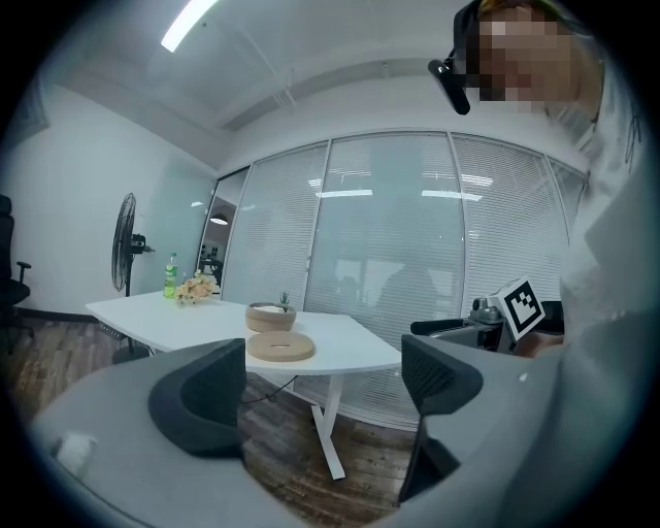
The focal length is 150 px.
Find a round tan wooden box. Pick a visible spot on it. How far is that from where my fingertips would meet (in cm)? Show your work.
Where the fingertips would meet: at (340, 335), depth ≈ 11.0 cm
Round tan wooden box: at (270, 317), depth ≈ 54.7 cm
Ahead = object depth − fingertip depth = 54.7 − 11.0 = 43.7 cm
Right of the fingertips ≈ -23.2 cm
Down from the fingertips ≈ 14.8 cm
Straight-line distance = √(ahead² + right² + down²) = √(43.7² + (-23.2)² + 14.8²) = 51.6 cm
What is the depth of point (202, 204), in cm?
191.1
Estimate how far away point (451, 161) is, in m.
0.894
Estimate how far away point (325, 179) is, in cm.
126.9
